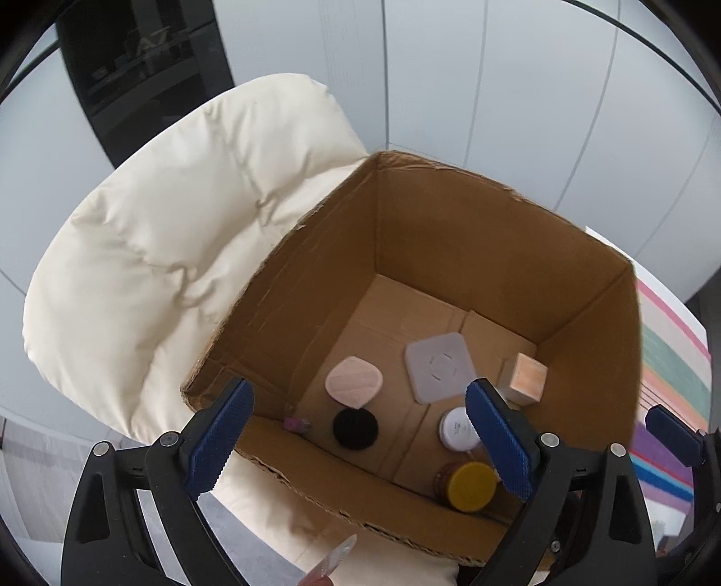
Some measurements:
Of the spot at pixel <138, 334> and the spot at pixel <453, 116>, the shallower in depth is the spot at pixel <138, 334>.
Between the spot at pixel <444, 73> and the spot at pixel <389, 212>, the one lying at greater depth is the spot at pixel <444, 73>.
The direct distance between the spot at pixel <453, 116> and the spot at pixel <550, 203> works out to 56.6 centimeters.
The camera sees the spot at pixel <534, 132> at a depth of 76.9 centimeters.
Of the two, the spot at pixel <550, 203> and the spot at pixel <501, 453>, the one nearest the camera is the spot at pixel <501, 453>.
